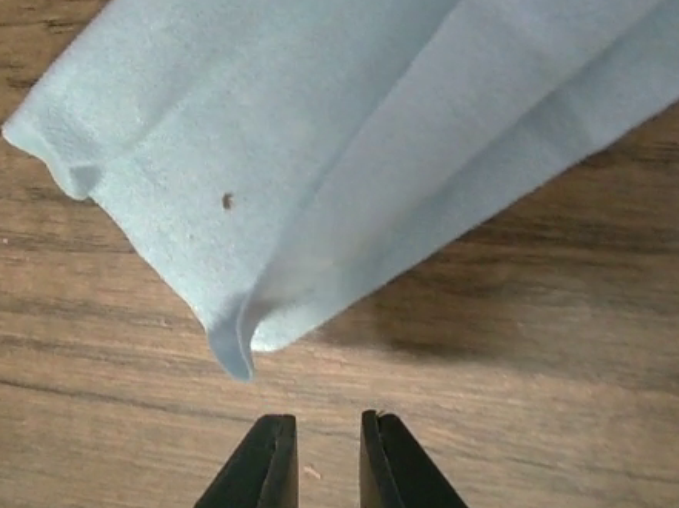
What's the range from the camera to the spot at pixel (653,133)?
9 centimeters
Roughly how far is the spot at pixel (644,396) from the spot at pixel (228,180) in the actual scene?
8 centimeters
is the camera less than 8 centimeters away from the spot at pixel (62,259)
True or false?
false
